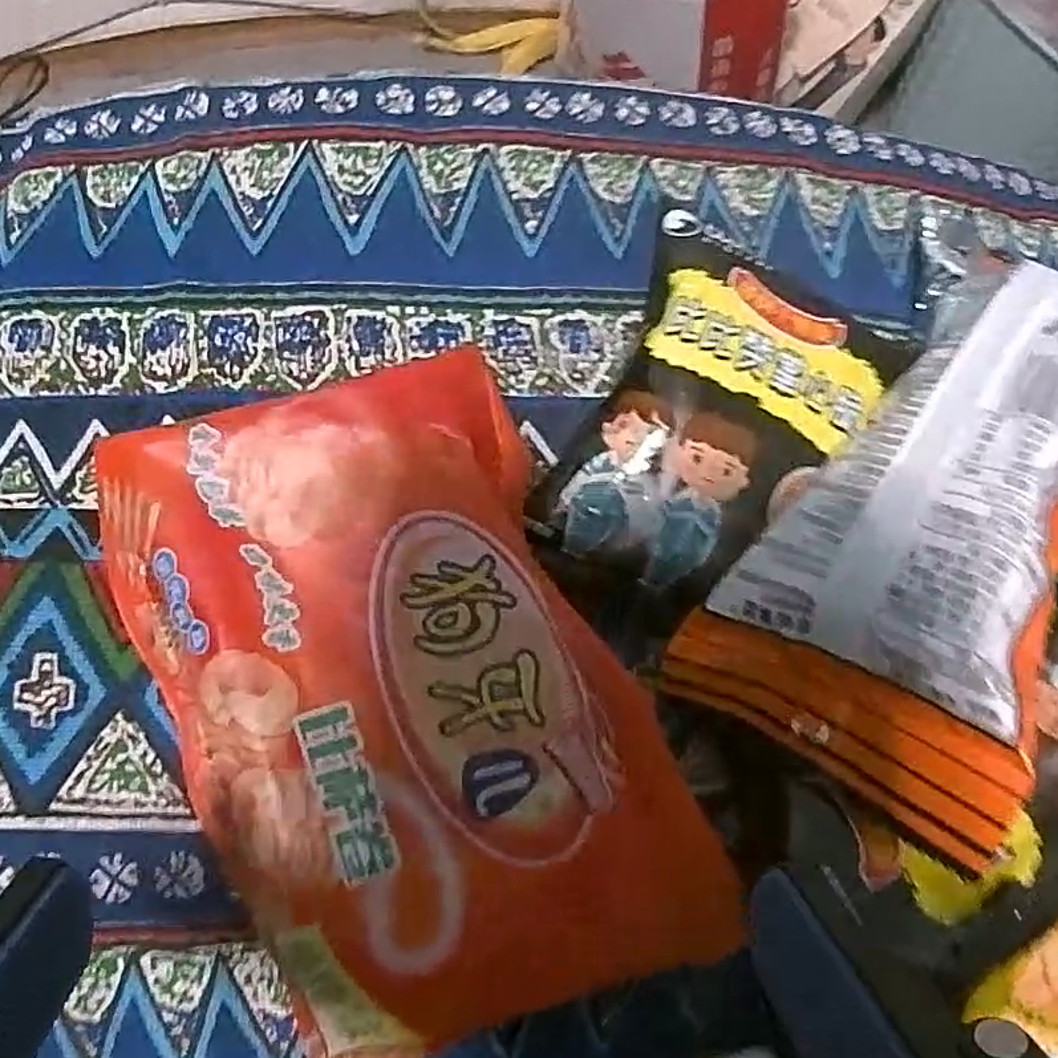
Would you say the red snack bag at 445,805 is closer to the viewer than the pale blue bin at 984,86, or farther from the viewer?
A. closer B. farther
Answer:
A
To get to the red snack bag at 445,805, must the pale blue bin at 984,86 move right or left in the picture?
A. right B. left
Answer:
B
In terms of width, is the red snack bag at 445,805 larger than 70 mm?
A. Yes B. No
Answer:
A
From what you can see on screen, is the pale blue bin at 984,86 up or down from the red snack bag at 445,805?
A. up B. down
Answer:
A
